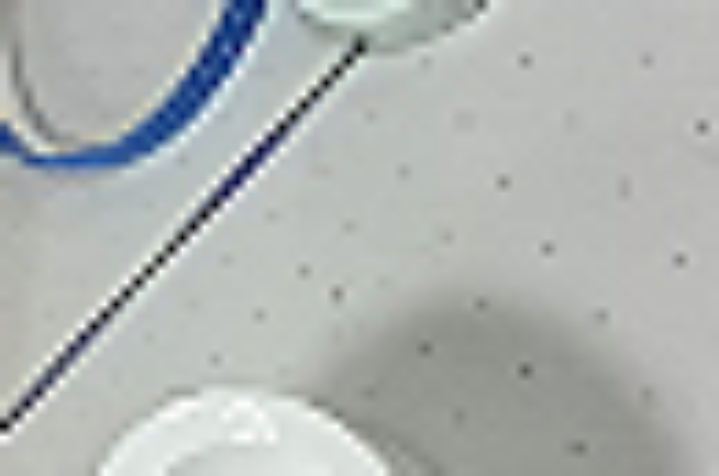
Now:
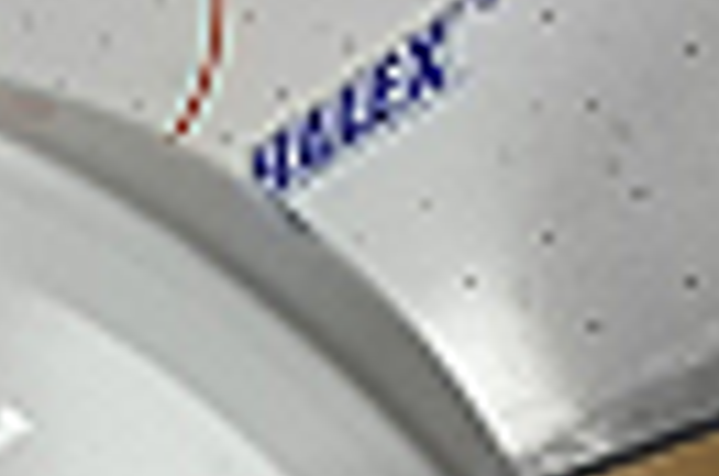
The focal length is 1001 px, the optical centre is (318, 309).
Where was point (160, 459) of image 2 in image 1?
out of view
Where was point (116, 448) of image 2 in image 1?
out of view
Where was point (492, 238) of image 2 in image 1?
out of view
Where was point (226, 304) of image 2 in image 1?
moved
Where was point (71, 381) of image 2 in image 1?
out of view
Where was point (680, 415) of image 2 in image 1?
out of view
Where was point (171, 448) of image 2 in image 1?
out of view
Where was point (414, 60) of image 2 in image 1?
out of view
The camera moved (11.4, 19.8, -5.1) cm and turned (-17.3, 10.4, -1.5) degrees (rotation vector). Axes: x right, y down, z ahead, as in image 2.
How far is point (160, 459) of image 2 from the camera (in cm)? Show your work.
Same point in image 1: out of view, so can't triangulate
Depth ≈ 14.6 cm
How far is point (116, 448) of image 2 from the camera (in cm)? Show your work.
Same point in image 1: out of view, so can't triangulate
Depth ≈ 14.7 cm
